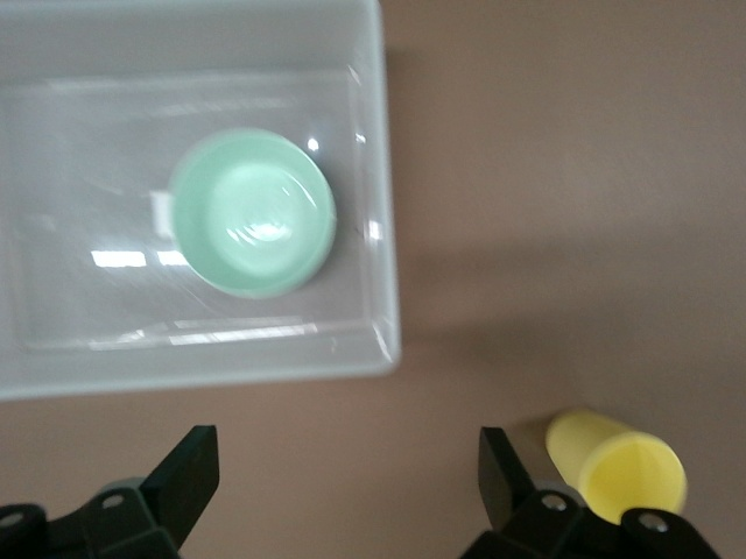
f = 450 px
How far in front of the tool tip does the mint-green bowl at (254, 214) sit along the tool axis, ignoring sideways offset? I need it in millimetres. 221
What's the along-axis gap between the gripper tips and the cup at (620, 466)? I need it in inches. 7.7
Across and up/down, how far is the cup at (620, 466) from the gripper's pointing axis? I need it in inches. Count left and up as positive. [-8.3, -4.1]
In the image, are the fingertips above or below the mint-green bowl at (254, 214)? below
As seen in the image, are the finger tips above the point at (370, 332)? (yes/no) no
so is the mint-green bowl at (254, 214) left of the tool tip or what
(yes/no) yes
